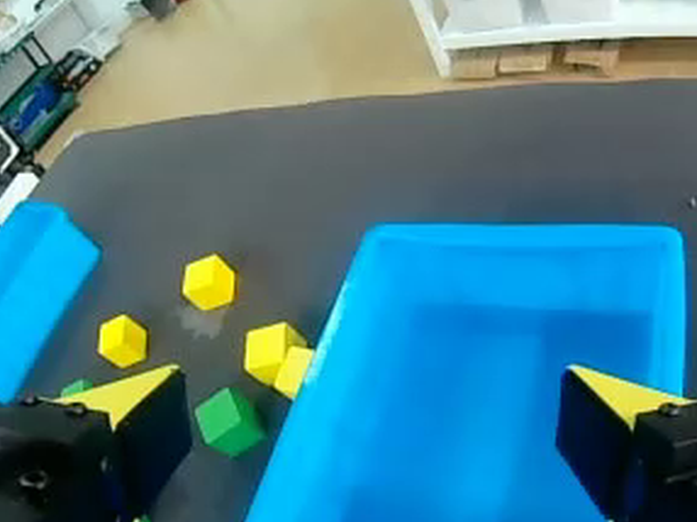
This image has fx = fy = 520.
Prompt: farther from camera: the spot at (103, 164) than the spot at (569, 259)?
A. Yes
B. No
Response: A

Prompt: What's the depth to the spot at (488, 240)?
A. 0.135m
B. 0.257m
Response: B

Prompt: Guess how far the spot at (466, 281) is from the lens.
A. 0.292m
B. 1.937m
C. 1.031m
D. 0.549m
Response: A

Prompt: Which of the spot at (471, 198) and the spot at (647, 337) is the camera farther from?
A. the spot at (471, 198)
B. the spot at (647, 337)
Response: A

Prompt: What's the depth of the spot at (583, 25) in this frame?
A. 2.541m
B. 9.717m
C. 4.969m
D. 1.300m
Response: D

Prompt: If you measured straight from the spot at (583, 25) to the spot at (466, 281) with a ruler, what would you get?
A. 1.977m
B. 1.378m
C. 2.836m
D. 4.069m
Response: B

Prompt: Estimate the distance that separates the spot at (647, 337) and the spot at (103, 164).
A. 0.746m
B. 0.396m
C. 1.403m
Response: A

